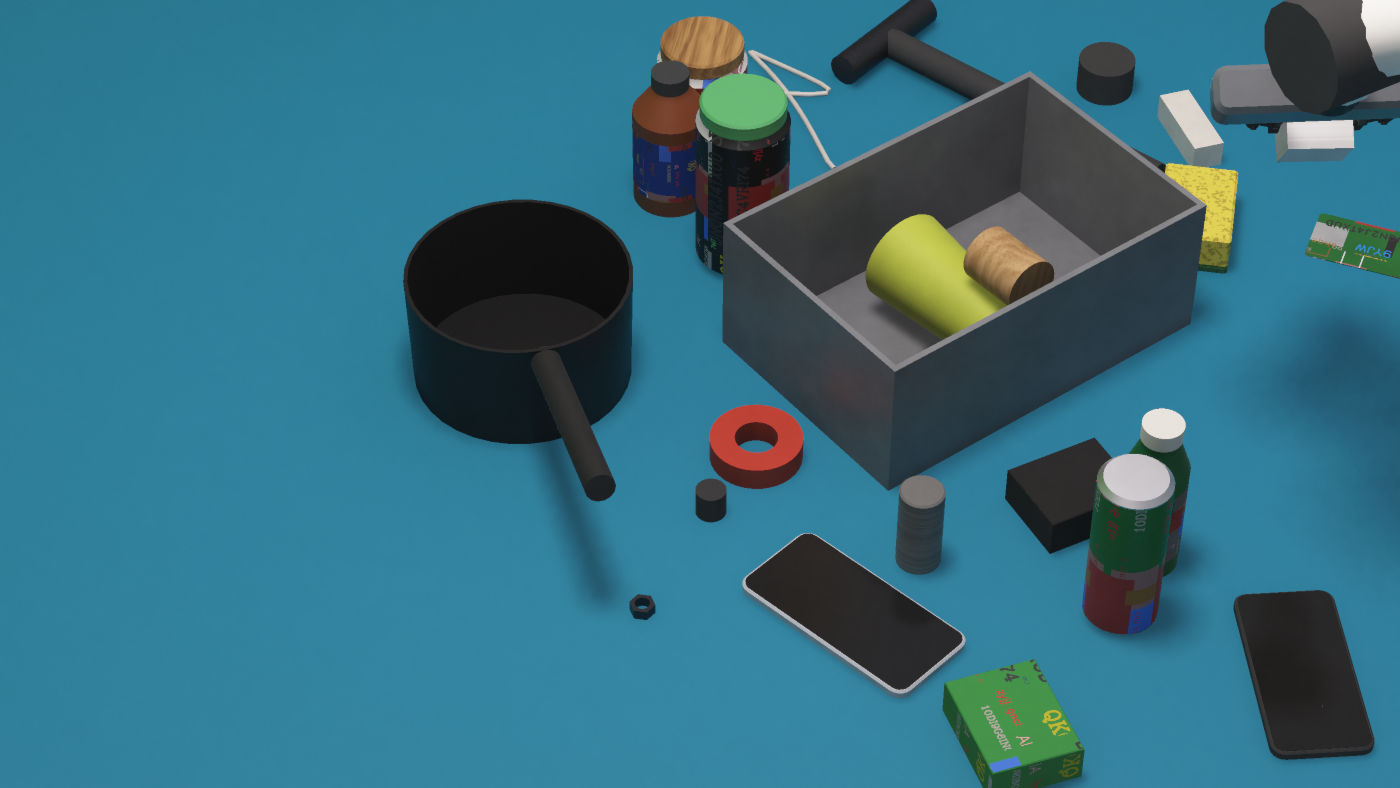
I'd like the distance from the camera to the block at (1190, 129).

2.72m

What's the as-the-crow-flies distance from the box at (1013, 728) to the block at (1190, 129)?

0.67m

gripper aperture needed for the bottle at (665, 142)?

0.05m

